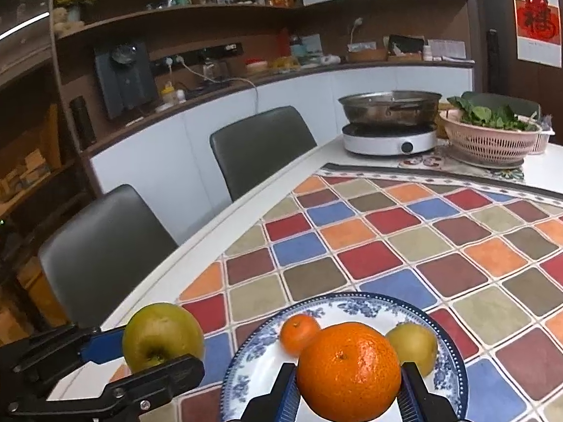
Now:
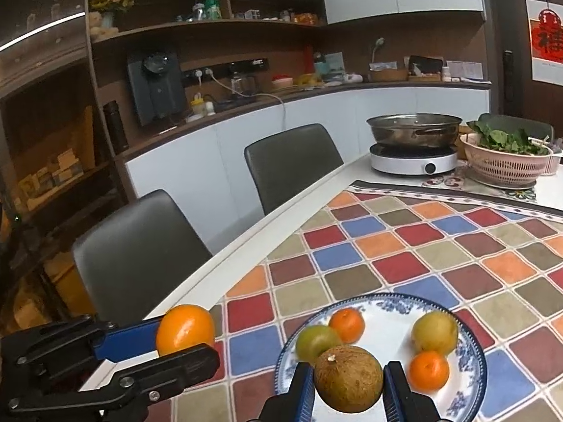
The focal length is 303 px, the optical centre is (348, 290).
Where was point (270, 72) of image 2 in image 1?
[244, 57]
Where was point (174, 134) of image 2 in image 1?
[141, 124]
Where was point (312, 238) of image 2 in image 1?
[274, 229]
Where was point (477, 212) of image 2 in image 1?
[459, 194]
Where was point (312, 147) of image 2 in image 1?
[283, 131]
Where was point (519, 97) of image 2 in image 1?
[504, 76]
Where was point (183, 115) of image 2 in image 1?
[153, 105]
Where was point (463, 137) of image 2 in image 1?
[442, 113]
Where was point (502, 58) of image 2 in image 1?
[486, 37]
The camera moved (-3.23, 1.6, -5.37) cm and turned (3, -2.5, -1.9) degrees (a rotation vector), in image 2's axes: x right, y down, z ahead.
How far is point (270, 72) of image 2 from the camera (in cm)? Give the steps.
Match in image 1: (244, 57)
Lens distortion: too large to triangulate
Depth ≈ 150.3 cm
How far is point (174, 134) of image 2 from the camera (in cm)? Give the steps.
Match in image 1: (141, 124)
Lens distortion: too large to triangulate
Depth ≈ 80.9 cm
